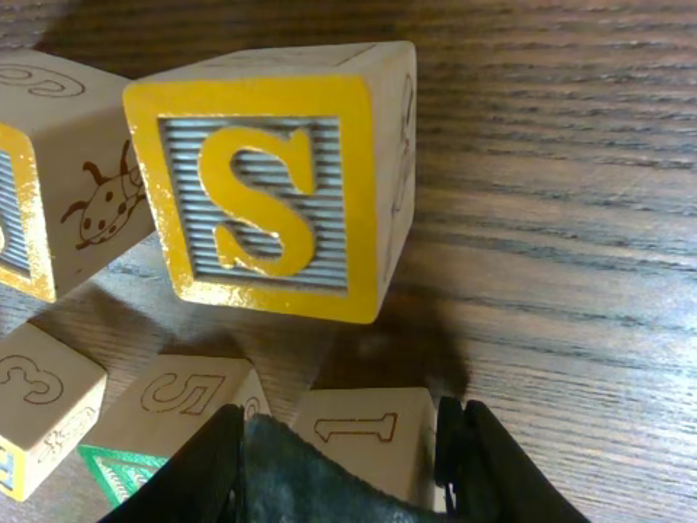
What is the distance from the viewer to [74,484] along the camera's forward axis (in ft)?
0.584

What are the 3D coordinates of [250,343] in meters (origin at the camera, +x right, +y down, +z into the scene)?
(-0.024, 0.020, 0.112)

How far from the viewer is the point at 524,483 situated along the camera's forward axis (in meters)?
0.062

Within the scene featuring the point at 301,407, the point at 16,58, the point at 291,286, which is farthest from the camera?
the point at 301,407

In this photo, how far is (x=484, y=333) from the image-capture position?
94 millimetres

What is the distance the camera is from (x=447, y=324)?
9.5cm

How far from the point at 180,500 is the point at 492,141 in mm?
67

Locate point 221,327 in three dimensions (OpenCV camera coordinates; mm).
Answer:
(-31, 16, 112)

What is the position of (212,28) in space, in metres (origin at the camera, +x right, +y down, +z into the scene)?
(-0.023, -0.039, 0.078)

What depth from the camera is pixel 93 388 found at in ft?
0.421

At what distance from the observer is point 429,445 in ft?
0.307

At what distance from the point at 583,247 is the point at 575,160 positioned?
0.050 feet

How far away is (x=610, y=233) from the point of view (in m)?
0.078

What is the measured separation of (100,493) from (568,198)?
0.191 meters

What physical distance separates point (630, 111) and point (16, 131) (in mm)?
86

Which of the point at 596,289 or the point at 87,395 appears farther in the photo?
the point at 87,395

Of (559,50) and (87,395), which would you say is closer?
(559,50)

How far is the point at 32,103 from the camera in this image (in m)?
0.068

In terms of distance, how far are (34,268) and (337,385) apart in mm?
68

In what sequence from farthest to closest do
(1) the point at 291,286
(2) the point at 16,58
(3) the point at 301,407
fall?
(3) the point at 301,407 > (2) the point at 16,58 > (1) the point at 291,286

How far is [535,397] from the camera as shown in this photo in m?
0.098

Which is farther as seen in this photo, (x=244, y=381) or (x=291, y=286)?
(x=244, y=381)

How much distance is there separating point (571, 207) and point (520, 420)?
4.9cm
